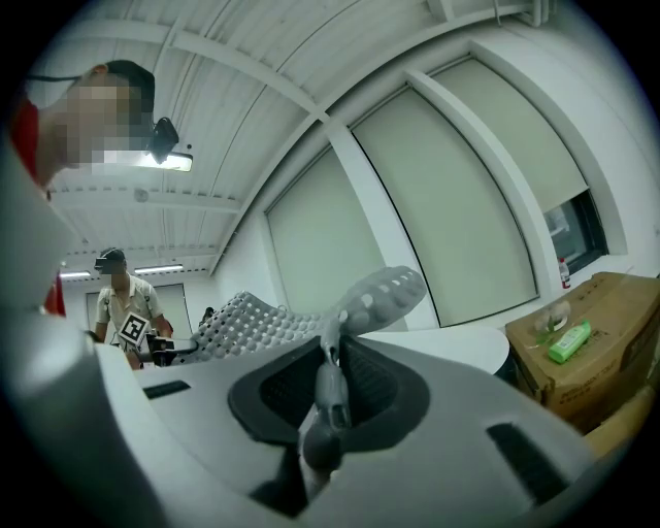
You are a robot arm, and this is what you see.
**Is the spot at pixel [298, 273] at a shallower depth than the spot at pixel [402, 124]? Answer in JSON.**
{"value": false}

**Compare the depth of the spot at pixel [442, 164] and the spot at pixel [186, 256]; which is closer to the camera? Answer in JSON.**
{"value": "spot at pixel [442, 164]"}

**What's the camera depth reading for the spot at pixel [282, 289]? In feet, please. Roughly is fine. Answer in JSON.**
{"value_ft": 7}

